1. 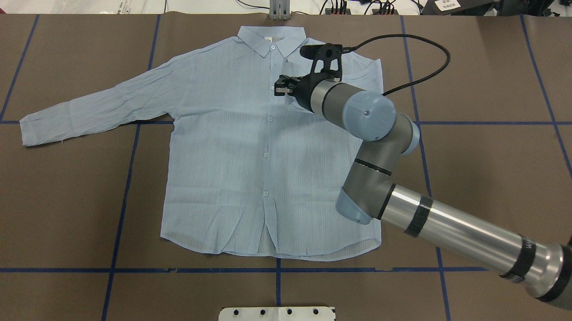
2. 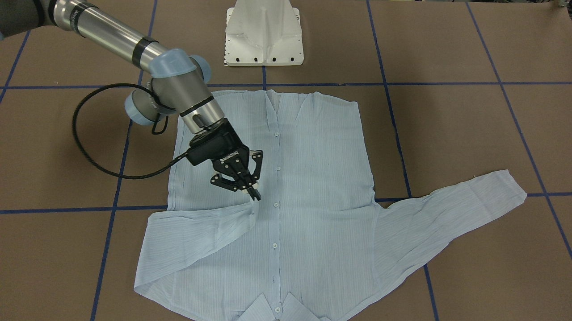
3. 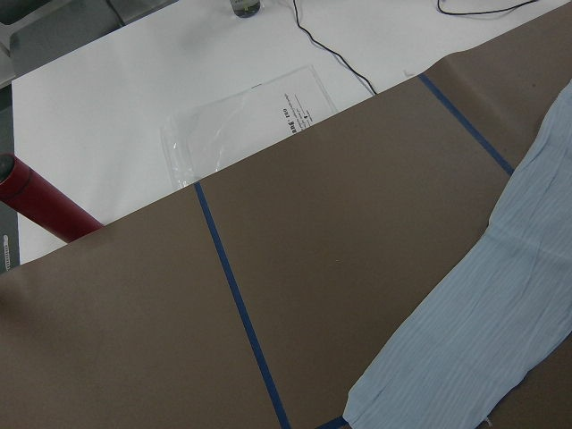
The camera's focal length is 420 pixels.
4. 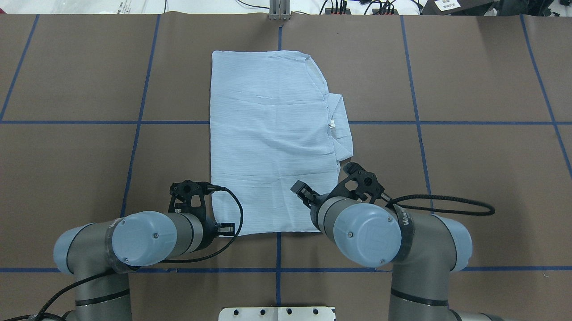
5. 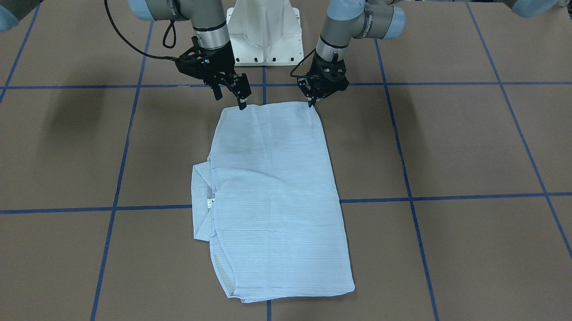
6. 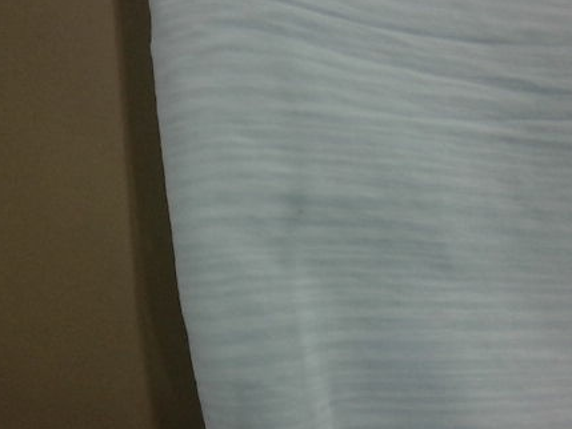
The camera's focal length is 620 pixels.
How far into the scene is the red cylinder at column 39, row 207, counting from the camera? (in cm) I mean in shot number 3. 63.5 centimetres.
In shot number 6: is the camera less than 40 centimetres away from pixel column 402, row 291 Yes.
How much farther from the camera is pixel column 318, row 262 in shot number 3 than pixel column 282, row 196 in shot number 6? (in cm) 37.6 centimetres.
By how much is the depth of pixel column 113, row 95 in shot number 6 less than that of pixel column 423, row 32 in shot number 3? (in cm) 68.8 centimetres.
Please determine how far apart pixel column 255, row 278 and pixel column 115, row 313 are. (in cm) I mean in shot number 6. 3.9 centimetres.
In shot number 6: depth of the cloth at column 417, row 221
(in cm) 18.9 centimetres.
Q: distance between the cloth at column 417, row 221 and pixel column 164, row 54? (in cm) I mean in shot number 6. 8.9 centimetres.
